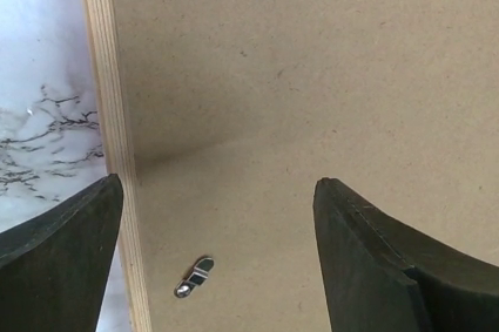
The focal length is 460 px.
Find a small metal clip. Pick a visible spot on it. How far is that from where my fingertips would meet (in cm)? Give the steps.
Where the fingertips would meet: at (220, 190), depth ≈ 14.9 cm
Small metal clip: at (196, 278), depth ≈ 20.0 cm
Ahead = object depth - fingertip depth = 20.0 - 14.9 = 5.1 cm
Right of the fingertips ≈ -1.3 cm
Down from the fingertips ≈ 4.5 cm
Straight-line distance = √(ahead² + right² + down²) = √(5.1² + (-1.3)² + 4.5²) = 6.9 cm
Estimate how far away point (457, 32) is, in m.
0.201
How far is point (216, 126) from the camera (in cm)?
17.6
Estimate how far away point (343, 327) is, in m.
0.114
